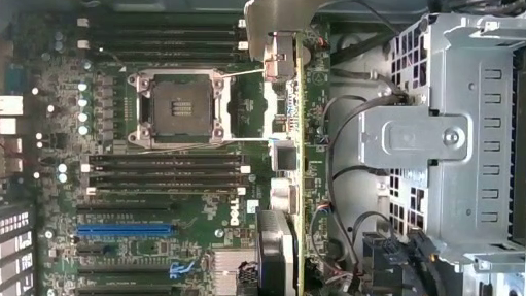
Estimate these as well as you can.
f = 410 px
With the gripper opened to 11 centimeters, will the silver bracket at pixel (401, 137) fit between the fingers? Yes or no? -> Yes
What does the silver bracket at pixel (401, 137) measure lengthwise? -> 8.6 centimeters
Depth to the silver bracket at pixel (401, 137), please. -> 31.8 centimeters
